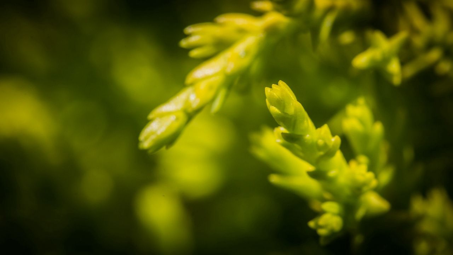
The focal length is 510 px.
**Question:** I'm wondering how far the yellow-green bud at (162, 131) is from the conifer sprig at (318, 166).
**Answer:** 0.013m.

**Question:** Where along the depth axis is the conifer sprig at (318, 166), counting from the camera?
**Answer:** 0.039m.

